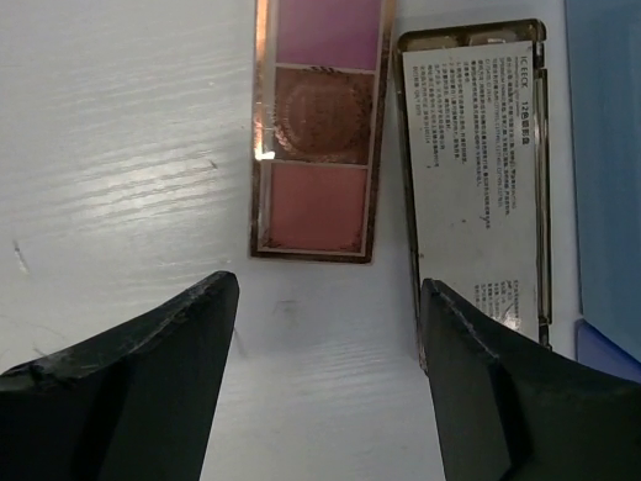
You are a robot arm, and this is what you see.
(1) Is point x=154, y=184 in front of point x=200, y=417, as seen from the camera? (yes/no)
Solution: no
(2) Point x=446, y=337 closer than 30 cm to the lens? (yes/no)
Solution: yes
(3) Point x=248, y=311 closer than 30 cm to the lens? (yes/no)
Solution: yes
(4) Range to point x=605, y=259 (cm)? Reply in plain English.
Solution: Roughly 16.7 cm from the viewpoint.
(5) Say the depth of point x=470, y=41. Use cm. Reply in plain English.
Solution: 15.9 cm or so.
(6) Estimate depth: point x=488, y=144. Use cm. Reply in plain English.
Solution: Roughly 16.6 cm.
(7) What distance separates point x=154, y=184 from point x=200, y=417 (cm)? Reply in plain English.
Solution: They're about 9.2 cm apart.
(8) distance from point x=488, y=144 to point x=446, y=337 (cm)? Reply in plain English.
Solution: Somewhere around 8.5 cm.
